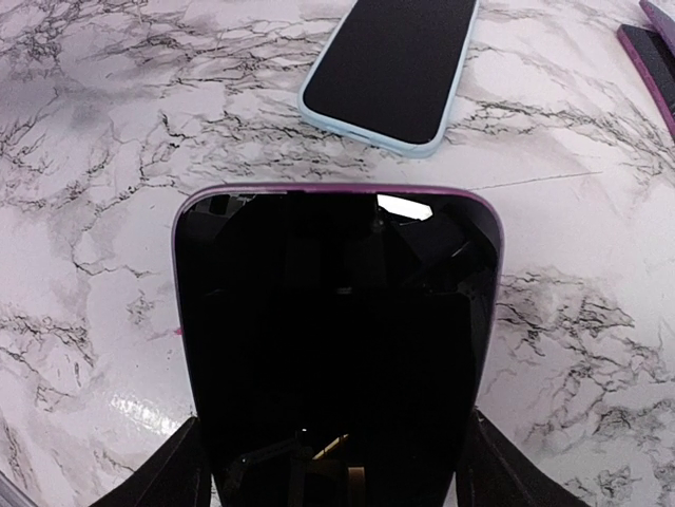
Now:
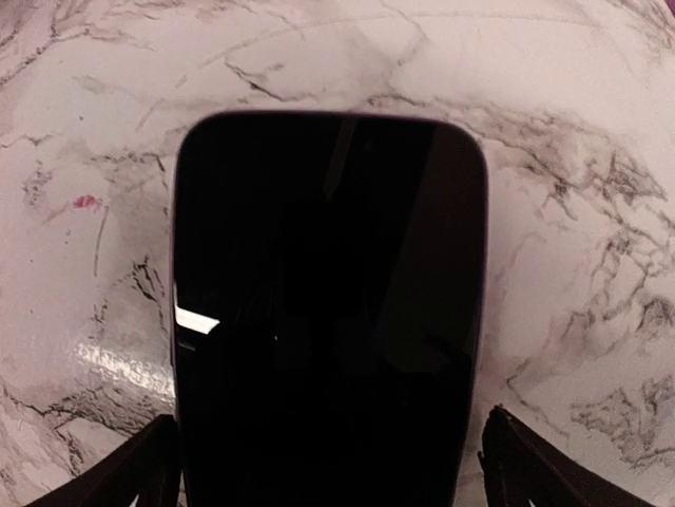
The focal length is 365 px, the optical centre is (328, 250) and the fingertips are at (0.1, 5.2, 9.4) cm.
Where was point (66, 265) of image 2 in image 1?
[169, 375]
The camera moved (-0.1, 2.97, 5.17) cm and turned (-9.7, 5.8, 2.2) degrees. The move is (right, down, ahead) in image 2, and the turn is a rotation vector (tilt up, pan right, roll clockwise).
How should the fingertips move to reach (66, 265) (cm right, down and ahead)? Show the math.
Same point in image 1: (169, 375)
Lens distortion: too large to triangulate
Estimated depth ≈ 9.9 cm
Right of the camera ≈ -8.6 cm
Down from the camera ≈ 0.5 cm
From the fingertips = (right, down, depth) - fingertips = (-8.6, 0.5, 9.9) - (0.1, 5.2, 9.4) = (-8.7, -4.7, 0.5) cm
Is that point where the fingertips would close? no
